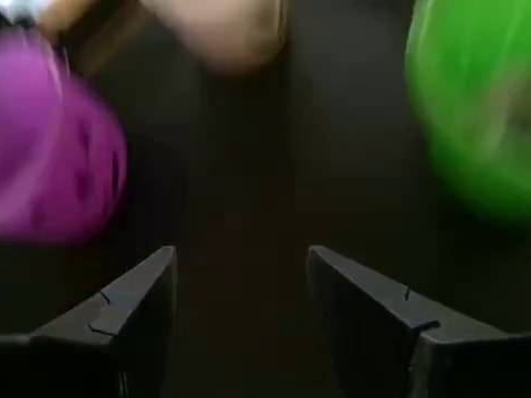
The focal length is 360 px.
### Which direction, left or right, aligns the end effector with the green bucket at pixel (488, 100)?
Hmm, right.

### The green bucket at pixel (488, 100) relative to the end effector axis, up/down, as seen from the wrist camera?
Go 0.033 m up.

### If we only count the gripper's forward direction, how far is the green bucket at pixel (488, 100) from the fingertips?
Something like 0.162 m.

